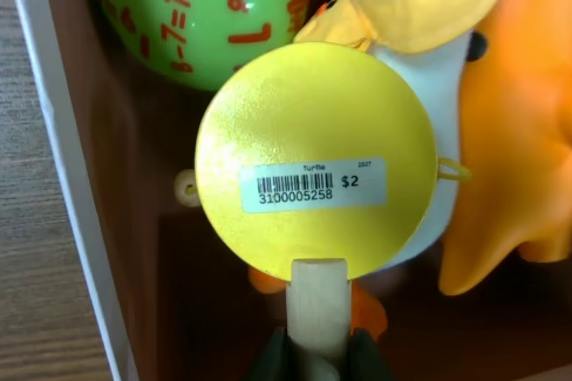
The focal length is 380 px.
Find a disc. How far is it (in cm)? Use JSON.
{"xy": [315, 157], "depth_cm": 7.7}
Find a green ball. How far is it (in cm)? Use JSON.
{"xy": [196, 39], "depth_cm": 10.6}
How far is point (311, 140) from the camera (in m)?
0.076
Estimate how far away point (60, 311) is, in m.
0.168
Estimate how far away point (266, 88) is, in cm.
7.4
